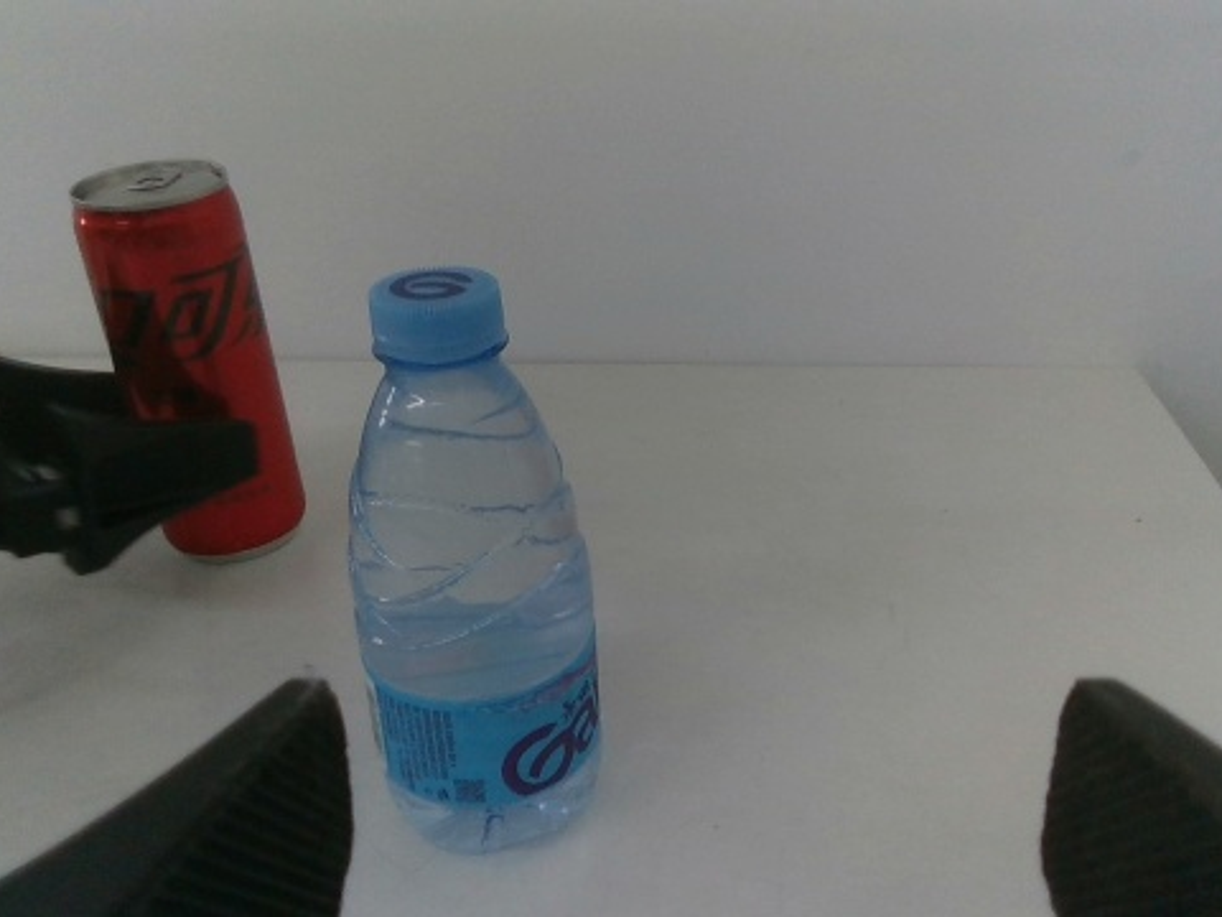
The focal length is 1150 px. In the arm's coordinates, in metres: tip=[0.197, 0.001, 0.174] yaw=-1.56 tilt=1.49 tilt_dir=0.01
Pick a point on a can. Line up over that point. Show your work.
Can: at (194, 360)
Going straight down, the gripper lands: below the picture
Gap right in the picture ~ -0.174 m
Gap up in the picture ~ 0.309 m
Picture right, in the arm's axes = (cos(yaw), sin(yaw)) = (cos(-1.56), sin(-1.56)) = (0.011, -1.000)
Picture up, in the arm's axes = (-sin(yaw), cos(yaw)) = (1.000, 0.011)
Move = gap right * picture right + gap up * picture up = -0.174 * (0.011, -1.000) + 0.309 * (1.000, 0.011) = (0.307, 0.177) m
Target = tip + move = (0.197, 0.001) + (0.307, 0.177) = (0.504, 0.178) m
Length of the move = sqrt(0.307**2 + 0.177**2) = 0.354 m
Lined up before the move (within 0.02 m)? 0.354 >= 0.02, so no
